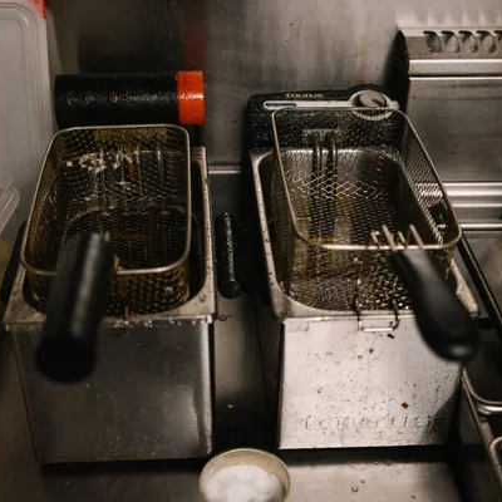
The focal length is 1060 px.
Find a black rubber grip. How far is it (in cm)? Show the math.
Position in the image: (75, 309)
Edges: (59, 380), (93, 234)
Size in pixels = sqrt((93 - 59)^2 + (380 - 234)^2) = 150 px
Real size ≈ 12.0 cm
Distance = focal length * real size / size in pixels = 1060 * 12.0 / 150 = 84.8 cm
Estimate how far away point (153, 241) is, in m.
1.163
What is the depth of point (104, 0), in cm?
122.6
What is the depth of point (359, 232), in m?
1.212
